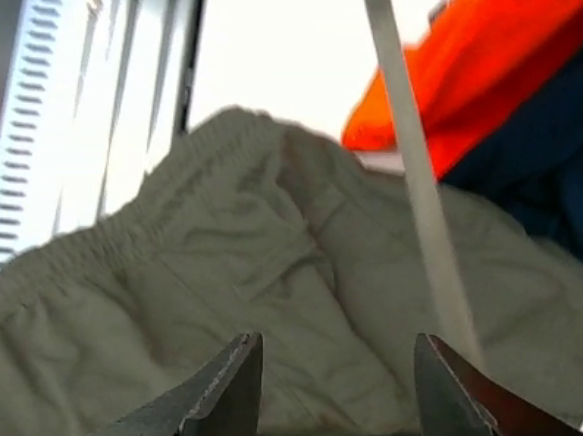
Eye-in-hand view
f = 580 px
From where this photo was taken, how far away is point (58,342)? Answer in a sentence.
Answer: Point (58,342) sits about 14.6in away.
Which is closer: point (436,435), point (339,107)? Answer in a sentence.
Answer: Point (436,435) is nearer the lens.
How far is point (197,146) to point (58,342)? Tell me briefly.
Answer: Looks like 6.5in.
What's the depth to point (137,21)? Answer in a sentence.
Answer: I'd estimate 19.6in.
